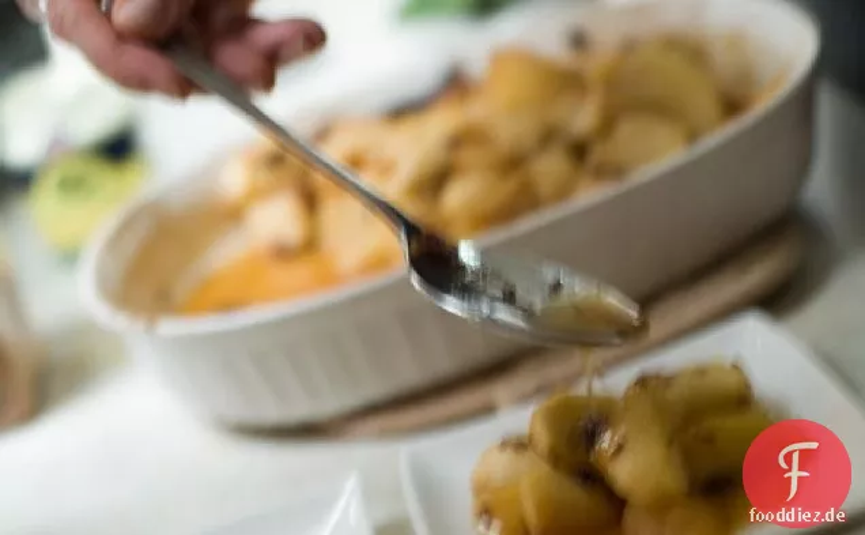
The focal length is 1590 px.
Question: is the spoon handle more distant from the lens than the surface at (x=697, y=268)
(yes/no)
Answer: no

Question: Along the viewing direction, how far away is the metal spoon? A rough figure will do.
Answer: approx. 432 millimetres

Question: Tell me the distance from the viewpoint to the surface at (x=415, y=341). A rough figure will do.
Answer: approx. 499 millimetres

Question: Say the depth of the surface at (x=40, y=406). A rough figure will do.
Answer: approx. 601 millimetres

